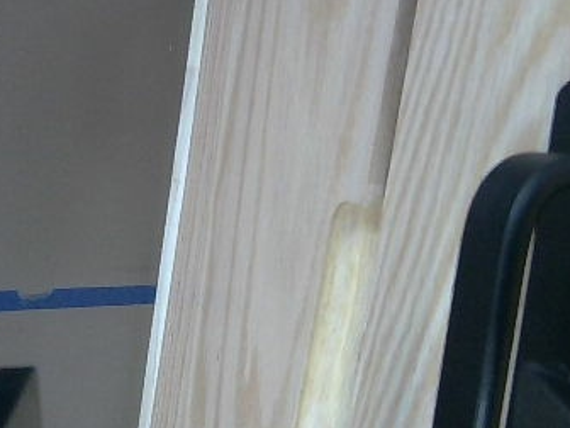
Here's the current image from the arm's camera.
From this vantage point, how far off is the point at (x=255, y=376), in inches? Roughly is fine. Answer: Close to 12 inches.
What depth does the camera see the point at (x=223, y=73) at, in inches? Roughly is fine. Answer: It's 13 inches away.
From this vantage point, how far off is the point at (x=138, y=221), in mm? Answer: Looks like 379 millimetres.
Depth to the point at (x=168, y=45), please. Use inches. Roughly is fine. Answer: 15 inches, roughly.
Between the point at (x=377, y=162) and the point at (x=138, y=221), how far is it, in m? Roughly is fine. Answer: ~0.17 metres
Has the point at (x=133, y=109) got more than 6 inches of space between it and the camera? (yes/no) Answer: yes
